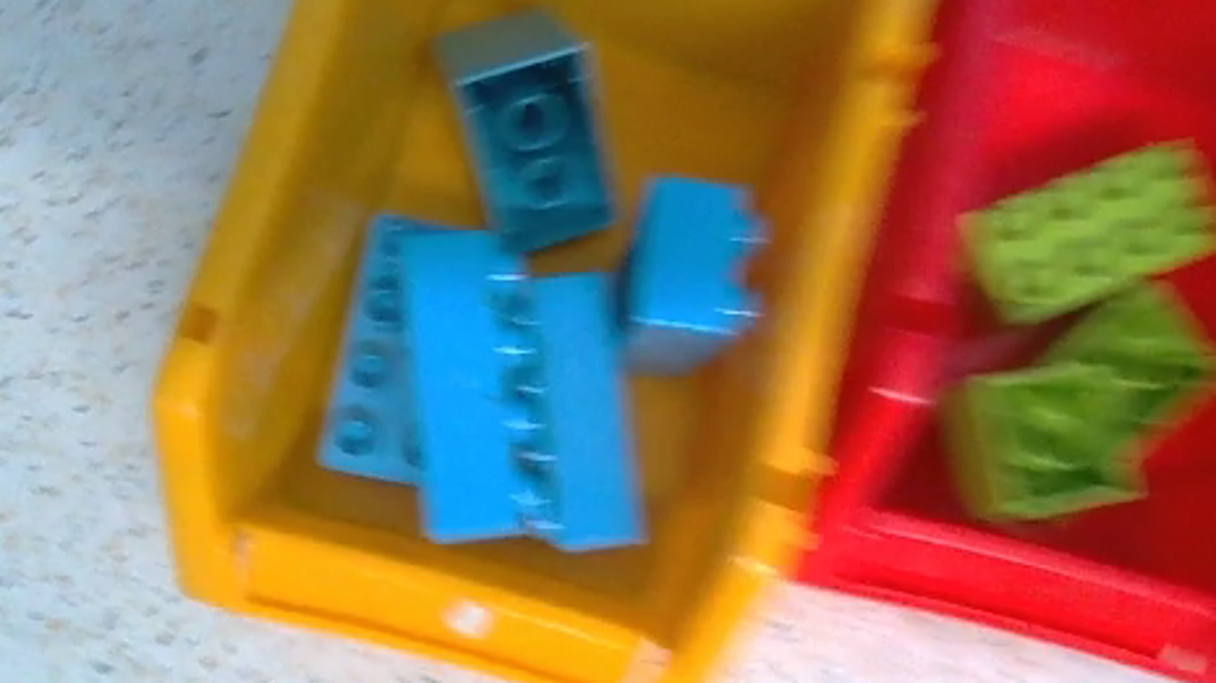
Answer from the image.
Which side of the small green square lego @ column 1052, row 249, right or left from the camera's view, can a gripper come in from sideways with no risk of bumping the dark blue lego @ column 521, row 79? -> right
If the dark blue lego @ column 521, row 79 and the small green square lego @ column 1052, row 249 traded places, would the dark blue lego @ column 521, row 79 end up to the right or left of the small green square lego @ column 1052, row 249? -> right
